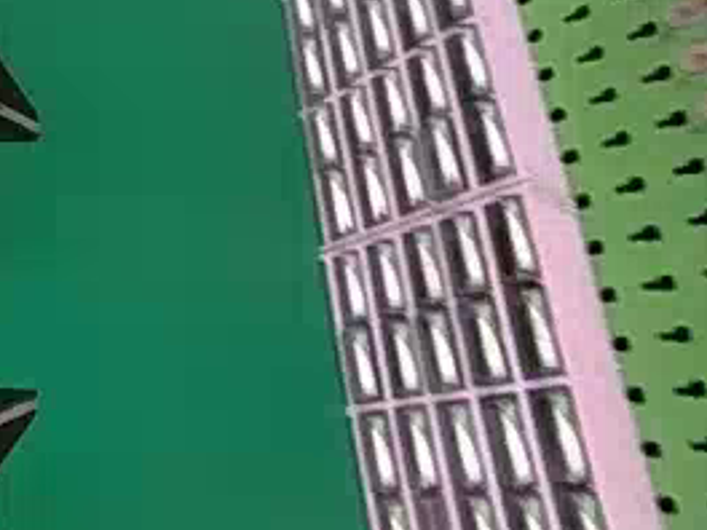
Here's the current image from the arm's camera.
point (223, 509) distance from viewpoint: 437 millimetres.
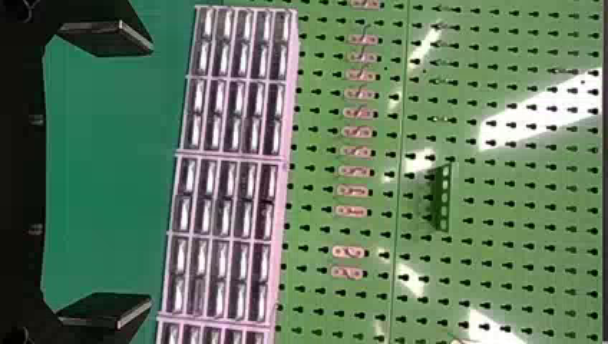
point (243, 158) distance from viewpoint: 633 millimetres.
